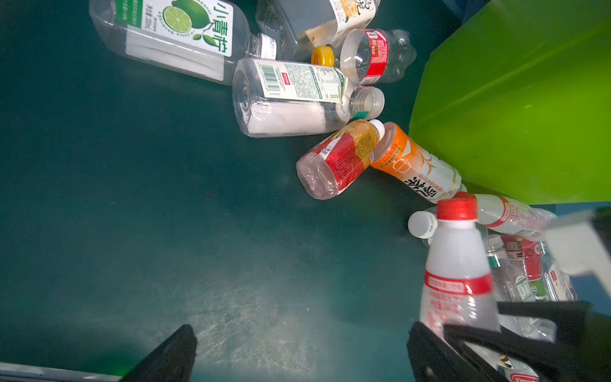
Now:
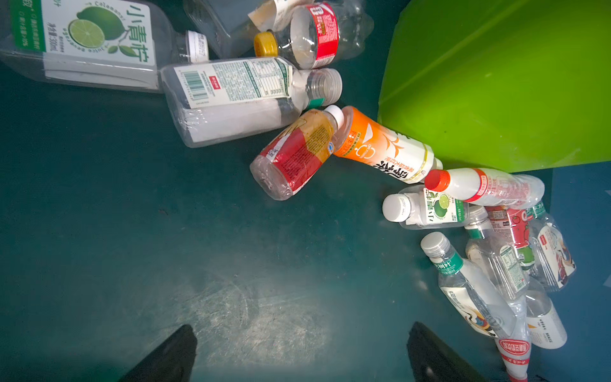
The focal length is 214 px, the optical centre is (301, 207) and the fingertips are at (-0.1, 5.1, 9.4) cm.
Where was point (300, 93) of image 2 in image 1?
[348, 104]
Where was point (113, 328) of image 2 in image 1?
[145, 306]
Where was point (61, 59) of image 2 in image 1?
[152, 36]
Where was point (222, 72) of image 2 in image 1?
[292, 71]
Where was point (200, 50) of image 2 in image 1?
[270, 51]
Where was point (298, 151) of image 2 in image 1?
[348, 154]
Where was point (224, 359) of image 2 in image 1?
[249, 356]
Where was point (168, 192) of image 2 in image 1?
[217, 177]
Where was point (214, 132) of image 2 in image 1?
[275, 125]
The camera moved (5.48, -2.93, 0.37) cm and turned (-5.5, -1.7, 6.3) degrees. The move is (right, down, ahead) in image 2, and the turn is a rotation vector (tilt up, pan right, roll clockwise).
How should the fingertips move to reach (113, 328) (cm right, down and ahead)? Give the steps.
In image 1: (145, 306)
Lens distortion: small
Without the rotation = (145, 306) rotated by (5.5, 1.7, -6.3) degrees = (171, 295)
Disparity in x = 171 - 113 = 58 px
Pixels from centre = 171 - 301 = -130 px
Depth = (focal length * move right - pixels from centre * move ahead) / disparity = (214 * 5.48 - (-130) * 0.37) / 58 = (1172.72 - (-48.1)) / 58 = 1220.82 / 58 = 21.0 cm
Right of the camera ≈ -18.5 cm
Down from the camera ≈ 11.0 cm
Offset = (right, down, depth) - fingertips = (-18.5, 11.0, 21.0) - (-0.1, 5.1, 9.4) = (-18.4, 5.9, 11.6) cm
Is that point where the fingertips would close? no
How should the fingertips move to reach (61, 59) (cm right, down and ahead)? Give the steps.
In image 1: (152, 36)
Lens distortion: small
Without the rotation = (152, 36) rotated by (5.5, 1.7, -6.3) degrees = (130, 23)
Disparity in x = 130 - 61 = 69 px
Pixels from centre = 130 - 301 = -171 px
Depth = (focal length * move right - pixels from centre * move ahead) / disparity = (214 * 5.48 - (-171) * 0.37) / 69 = (1172.72 - (-63.27)) / 69 = 1235.99 / 69 = 17.9 cm
Right of the camera ≈ -20.0 cm
Down from the camera ≈ -11.7 cm
Offset = (right, down, depth) - fingertips = (-20.0, -11.7, 17.9) - (-0.1, 5.1, 9.4) = (-19.9, -16.8, 8.5) cm
Is that point where the fingertips would close? no
